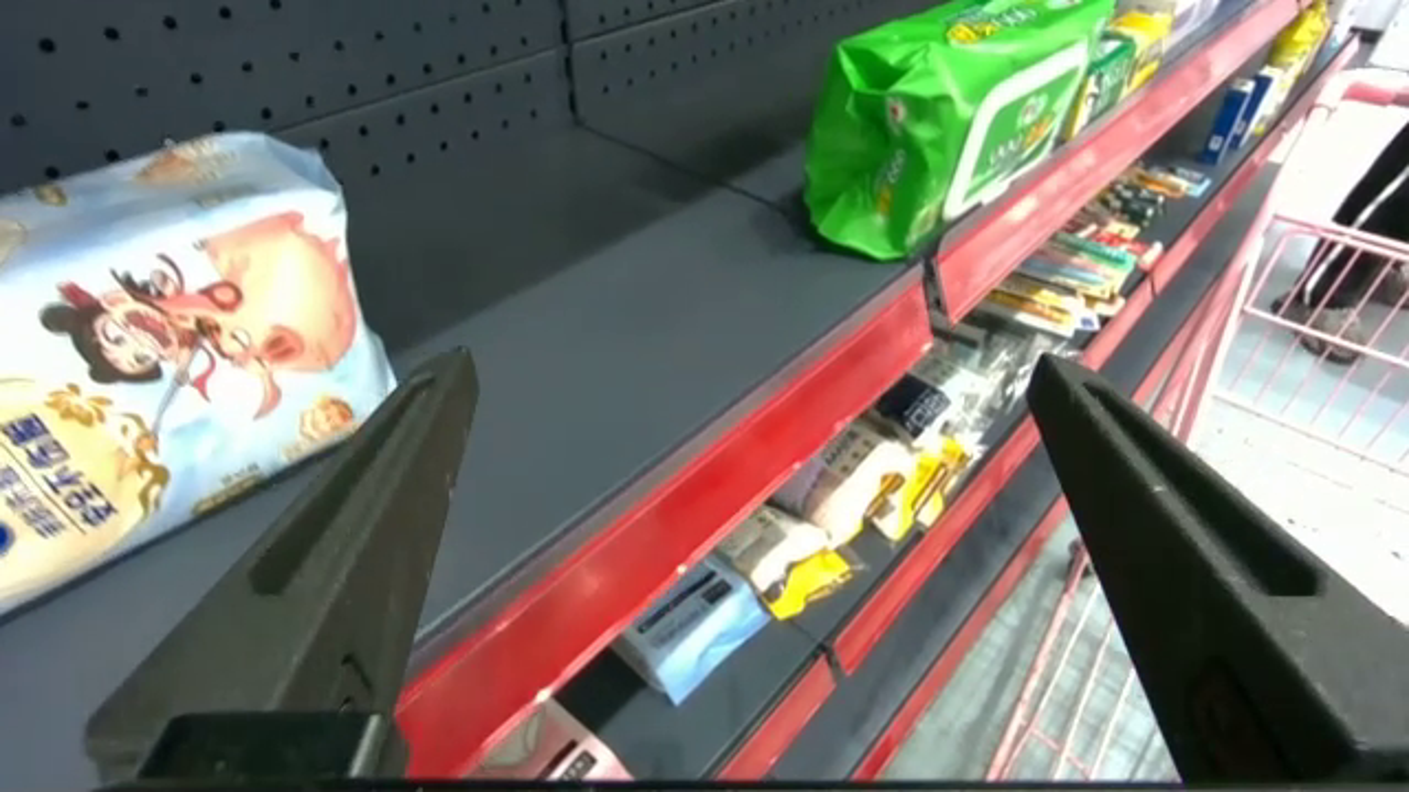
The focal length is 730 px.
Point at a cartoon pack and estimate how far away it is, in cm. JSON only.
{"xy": [155, 328], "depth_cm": 23.2}
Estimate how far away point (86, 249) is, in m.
0.217
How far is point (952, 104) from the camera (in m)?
0.336
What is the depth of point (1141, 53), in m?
0.556
